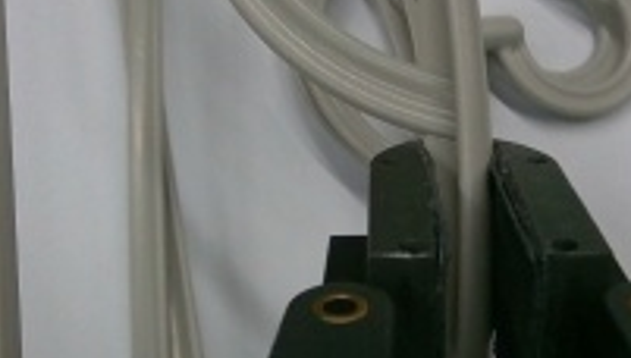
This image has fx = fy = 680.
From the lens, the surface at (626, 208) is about 23 cm away.
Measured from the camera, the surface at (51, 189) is 24 cm away.
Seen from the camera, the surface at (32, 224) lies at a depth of 23 cm.
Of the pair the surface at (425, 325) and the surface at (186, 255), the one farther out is the surface at (186, 255).
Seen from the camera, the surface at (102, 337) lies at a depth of 22 cm.
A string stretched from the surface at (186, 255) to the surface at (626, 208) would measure 15 cm.
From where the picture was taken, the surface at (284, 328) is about 7 cm away.
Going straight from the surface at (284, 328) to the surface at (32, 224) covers 19 cm.
